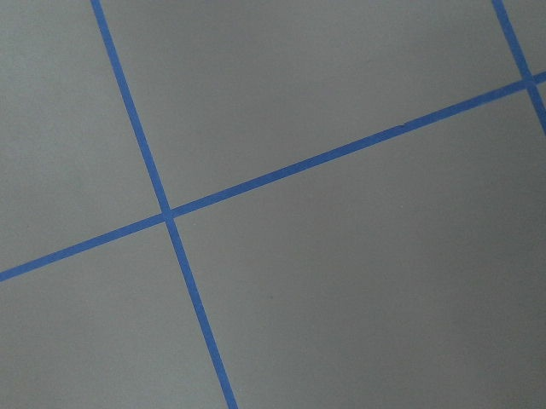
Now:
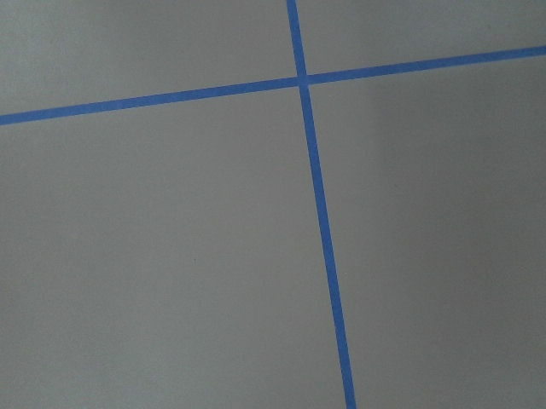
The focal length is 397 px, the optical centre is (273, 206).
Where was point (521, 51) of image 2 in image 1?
[374, 138]
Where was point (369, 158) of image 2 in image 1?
[243, 275]
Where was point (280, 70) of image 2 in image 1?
[145, 209]
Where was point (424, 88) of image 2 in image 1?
[283, 197]
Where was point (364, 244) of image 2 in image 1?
[254, 358]
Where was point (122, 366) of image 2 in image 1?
out of view
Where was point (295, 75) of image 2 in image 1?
[160, 212]
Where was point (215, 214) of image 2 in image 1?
[113, 354]
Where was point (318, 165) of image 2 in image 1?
[197, 292]
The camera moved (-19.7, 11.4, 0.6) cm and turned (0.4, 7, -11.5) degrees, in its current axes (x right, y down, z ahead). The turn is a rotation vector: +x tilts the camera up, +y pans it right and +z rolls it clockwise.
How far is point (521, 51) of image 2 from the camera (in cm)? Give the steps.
Match in image 1: (374, 138)
Lens distortion: small
With the camera's turn undone = (374, 138) rotated by (-0.4, -7, 11.5) degrees = (335, 159)
Parallax in x = 335 - 521 = -186 px
Pixels from centre = 335 - 273 = 62 px
Depth = (focal length * move right - pixels from centre * move ahead) / parallax = (397 * (-19.7) - 62 * 0.6) / (-186) = (-7820.9 - 37.2) / (-186) = -7858.1 / (-186) = 42.2 cm
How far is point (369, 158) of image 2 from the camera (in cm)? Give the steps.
Match in image 1: (243, 275)
Lens distortion: small
With the camera's turn undone = (243, 275) rotated by (-0.4, -7, 11.5) degrees = (180, 267)
Parallax in x = 180 - 369 = -189 px
Pixels from centre = 180 - 273 = -93 px
Depth = (focal length * move right - pixels from centre * move ahead) / parallax = (397 * (-19.7) - (-93) * 0.6) / (-189) = (-7820.9 - (-55.8)) / (-189) = -7765.1 / (-189) = 41.1 cm
